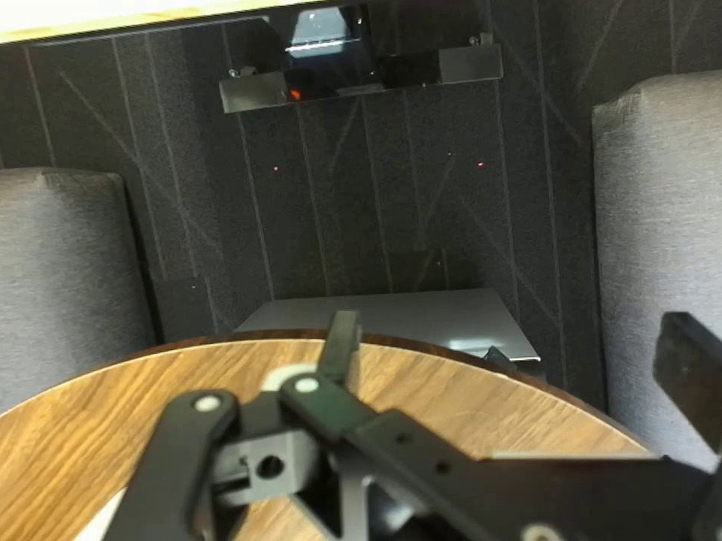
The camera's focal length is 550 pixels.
**Given the surface at x=283, y=198 and the surface at x=620, y=218, return the one farther from the camera.
(A) the surface at x=283, y=198
(B) the surface at x=620, y=218**
A

**How far is the surface at x=397, y=141 from where the picture was taken?
(A) 2.37 m
(B) 1.32 m**
B

**Camera distance of the surface at x=507, y=35?
(A) 0.78 m
(B) 2.02 m
(C) 1.25 m
(D) 3.25 m**
C

**What distance separates the surface at x=652, y=95 from the camera?
(A) 1.76 m
(B) 0.95 m**
B

